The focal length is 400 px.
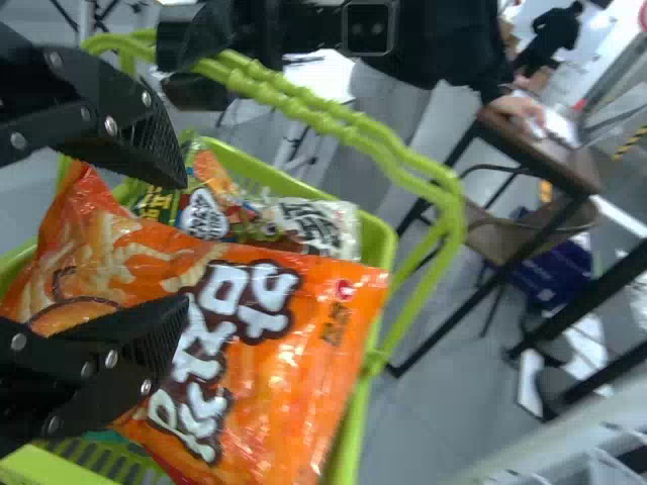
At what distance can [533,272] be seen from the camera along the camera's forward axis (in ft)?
7.387

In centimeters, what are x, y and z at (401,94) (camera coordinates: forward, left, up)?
(133.3, -24.7, 49.0)

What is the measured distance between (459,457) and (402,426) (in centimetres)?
23.0

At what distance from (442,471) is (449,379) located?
395 mm

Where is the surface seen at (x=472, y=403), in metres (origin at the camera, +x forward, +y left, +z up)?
(1.599, -0.583, -0.663)

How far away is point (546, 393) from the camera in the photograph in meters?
1.748

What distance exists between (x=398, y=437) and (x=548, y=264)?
139.3 centimetres

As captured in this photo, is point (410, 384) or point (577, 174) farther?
point (410, 384)

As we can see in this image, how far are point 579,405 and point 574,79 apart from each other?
4.592ft

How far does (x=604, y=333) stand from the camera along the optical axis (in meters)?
2.446

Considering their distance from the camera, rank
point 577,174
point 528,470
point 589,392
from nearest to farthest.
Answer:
point 528,470, point 577,174, point 589,392

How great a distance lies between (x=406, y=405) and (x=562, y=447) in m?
1.335

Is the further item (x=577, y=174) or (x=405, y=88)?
(x=405, y=88)

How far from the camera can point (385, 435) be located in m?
1.335

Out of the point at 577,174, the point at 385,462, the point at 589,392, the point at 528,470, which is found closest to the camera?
the point at 528,470

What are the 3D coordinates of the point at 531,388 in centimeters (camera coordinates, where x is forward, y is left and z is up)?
(178.5, -91.7, -67.2)

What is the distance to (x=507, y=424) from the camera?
62.62 inches

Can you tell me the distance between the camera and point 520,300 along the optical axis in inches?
91.23

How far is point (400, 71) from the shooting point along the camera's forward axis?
1.266 metres

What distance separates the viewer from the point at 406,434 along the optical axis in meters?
1.371

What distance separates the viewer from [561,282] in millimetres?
2195

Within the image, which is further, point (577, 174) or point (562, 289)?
point (562, 289)

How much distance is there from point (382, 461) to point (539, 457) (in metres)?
1.179
